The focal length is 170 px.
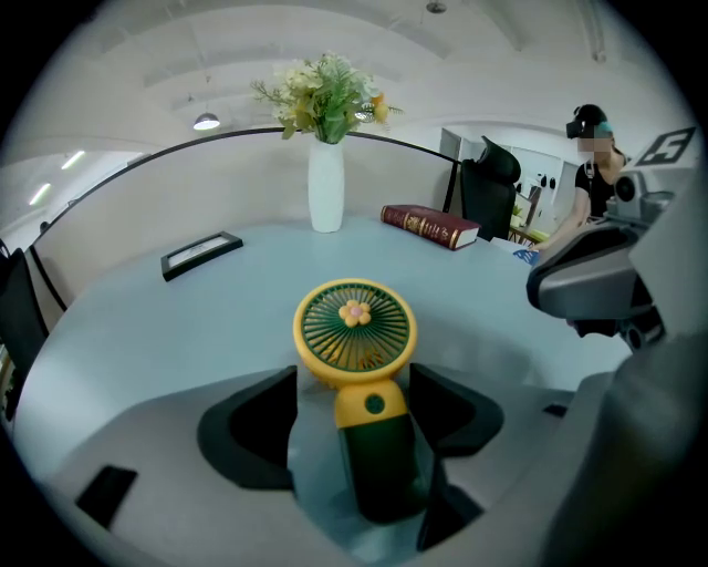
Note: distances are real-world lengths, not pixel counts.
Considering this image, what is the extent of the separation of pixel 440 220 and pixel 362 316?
0.345 metres

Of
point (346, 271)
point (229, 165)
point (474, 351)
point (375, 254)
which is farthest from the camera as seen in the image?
point (229, 165)

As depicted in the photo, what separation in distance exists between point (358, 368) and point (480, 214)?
86.9cm

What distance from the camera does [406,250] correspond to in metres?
0.288

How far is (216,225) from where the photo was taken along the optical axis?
1.184 feet

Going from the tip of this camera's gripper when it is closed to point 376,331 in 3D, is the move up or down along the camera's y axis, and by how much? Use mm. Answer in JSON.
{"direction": "up", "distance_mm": 27}

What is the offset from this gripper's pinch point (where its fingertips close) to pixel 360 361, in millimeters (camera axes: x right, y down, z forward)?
(-6, -15, -30)

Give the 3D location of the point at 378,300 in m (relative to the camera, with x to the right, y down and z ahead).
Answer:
(0.014, 0.009, 0.104)

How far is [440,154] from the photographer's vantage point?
1.803ft

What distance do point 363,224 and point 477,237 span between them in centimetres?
34.3

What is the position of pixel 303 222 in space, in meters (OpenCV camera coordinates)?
(-0.136, -0.167, 0.410)

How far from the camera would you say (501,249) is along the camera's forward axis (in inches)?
14.44

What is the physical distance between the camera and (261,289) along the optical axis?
18.0 centimetres

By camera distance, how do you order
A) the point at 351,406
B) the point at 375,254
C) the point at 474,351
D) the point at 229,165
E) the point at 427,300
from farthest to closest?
the point at 229,165 → the point at 375,254 → the point at 427,300 → the point at 474,351 → the point at 351,406

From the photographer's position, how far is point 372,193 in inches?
20.23

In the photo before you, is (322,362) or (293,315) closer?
(322,362)

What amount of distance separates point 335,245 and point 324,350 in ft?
0.772

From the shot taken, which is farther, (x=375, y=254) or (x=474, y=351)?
(x=375, y=254)

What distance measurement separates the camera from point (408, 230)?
38.3 cm

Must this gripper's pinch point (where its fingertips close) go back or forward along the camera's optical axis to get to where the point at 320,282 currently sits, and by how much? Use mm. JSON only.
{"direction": "forward", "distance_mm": 86}

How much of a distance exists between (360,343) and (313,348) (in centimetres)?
2.5

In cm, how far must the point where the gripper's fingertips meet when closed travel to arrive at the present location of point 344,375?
4.2

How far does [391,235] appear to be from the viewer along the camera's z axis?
0.353 m

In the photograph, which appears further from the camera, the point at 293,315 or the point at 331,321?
the point at 293,315

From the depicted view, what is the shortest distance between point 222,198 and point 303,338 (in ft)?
1.567

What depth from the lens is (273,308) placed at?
157mm

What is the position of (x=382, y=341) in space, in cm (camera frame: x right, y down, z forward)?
(1.4, 3.1, 8.9)
